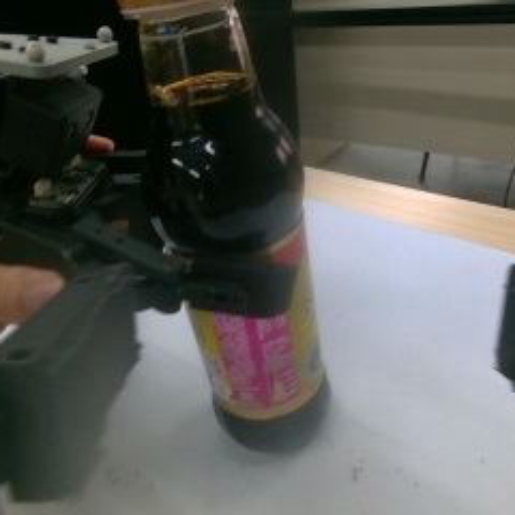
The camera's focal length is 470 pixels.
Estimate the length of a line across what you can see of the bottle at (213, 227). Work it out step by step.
Physical span ≈ 5.5 cm
Edges: (160, 234), (300, 216)
Span in pixels = sqrt((300 - 160)^2 + (234 - 216)^2) = 141 px
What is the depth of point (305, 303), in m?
0.208
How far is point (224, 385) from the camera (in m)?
0.223
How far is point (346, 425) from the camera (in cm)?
26.2
